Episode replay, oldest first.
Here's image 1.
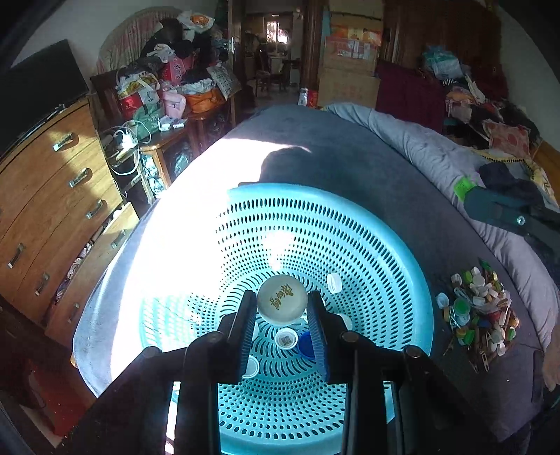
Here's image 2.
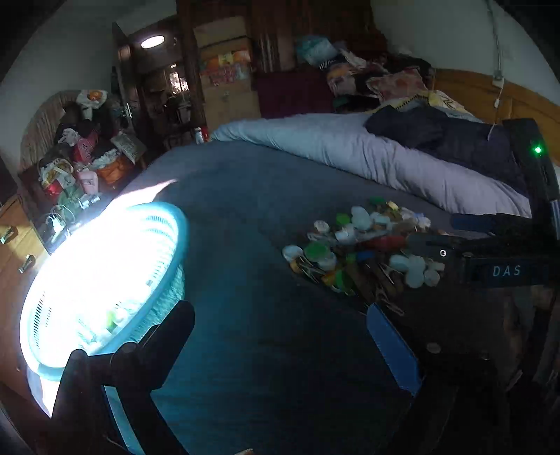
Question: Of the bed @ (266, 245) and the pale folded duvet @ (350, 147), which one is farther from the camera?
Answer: Looks like the pale folded duvet.

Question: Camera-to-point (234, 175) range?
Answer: Roughly 26.6 in.

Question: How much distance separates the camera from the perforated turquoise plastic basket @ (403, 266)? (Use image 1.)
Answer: Close to 10.1 in.

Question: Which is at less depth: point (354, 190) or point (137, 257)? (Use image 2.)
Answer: It looks like point (137, 257) is nearer.

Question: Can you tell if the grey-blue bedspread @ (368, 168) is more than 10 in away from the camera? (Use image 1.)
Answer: Yes.

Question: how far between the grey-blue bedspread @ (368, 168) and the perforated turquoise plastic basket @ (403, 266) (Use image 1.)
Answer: 18.8 in or so.

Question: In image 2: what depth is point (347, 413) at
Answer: It's 6.5 in away.

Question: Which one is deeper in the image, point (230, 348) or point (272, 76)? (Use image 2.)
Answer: My answer is point (272, 76).

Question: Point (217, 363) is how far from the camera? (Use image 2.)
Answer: I'd estimate 8.6 in.

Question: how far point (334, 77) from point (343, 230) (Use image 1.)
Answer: Estimated: 57.4 in.

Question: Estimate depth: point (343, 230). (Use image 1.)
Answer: Approximately 13.0 in.

